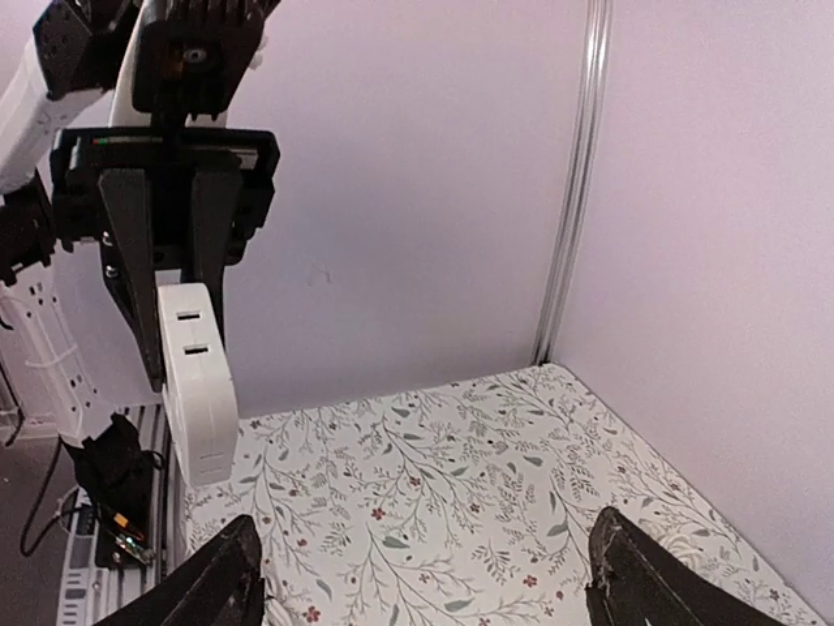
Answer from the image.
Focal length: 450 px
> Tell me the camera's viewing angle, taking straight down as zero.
63 deg
